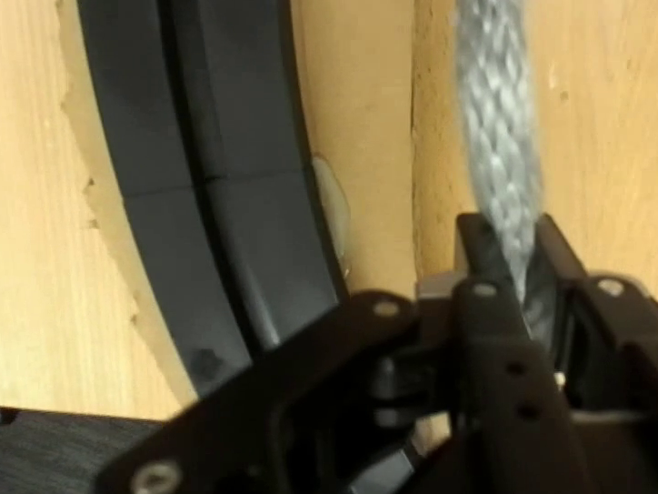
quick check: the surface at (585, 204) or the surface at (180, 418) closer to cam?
The surface at (180, 418)
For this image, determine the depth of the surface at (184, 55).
About 8.7 in
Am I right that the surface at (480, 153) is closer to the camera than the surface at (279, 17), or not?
Yep
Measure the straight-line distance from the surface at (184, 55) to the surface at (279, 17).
About 1.3 in
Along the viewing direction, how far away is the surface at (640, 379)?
About 3.7 in
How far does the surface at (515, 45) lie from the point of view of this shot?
About 5.7 in
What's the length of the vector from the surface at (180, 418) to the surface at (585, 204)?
About 9.4 in
